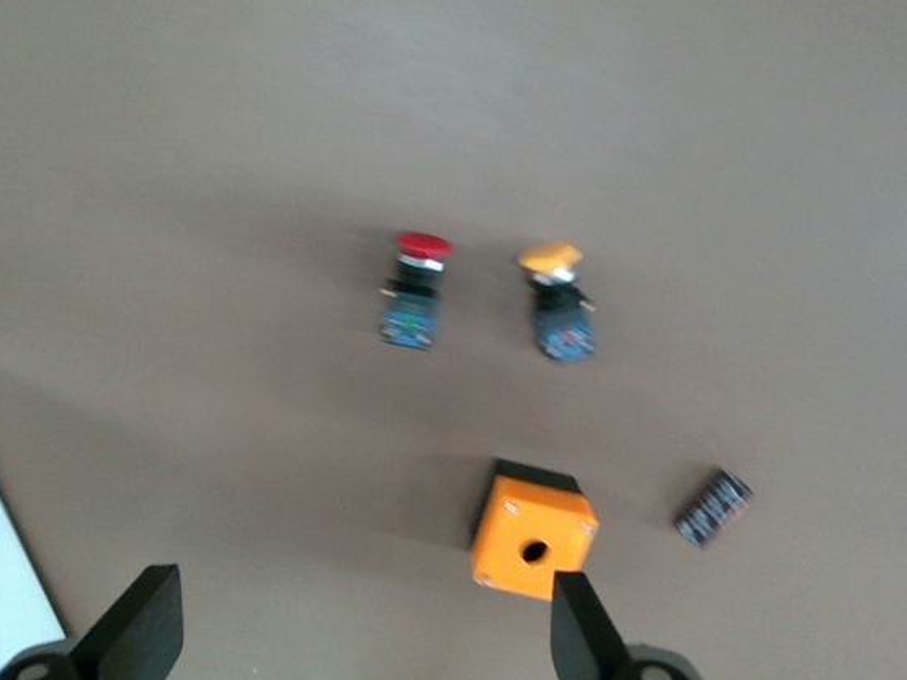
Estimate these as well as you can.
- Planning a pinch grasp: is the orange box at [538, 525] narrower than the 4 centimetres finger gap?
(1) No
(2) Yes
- (1)
